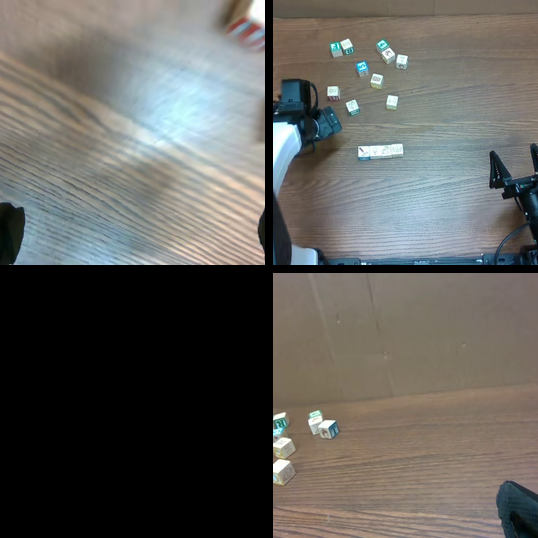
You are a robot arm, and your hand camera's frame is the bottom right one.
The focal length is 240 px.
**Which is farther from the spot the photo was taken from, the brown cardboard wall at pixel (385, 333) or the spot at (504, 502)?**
brown cardboard wall at pixel (385, 333)

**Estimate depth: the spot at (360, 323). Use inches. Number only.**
22.8

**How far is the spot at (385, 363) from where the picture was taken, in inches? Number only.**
24.2

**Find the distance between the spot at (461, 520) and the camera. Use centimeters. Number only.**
28.7

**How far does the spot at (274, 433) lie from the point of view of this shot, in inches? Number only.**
19.7

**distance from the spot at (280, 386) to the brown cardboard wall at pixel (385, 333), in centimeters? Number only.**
39.0

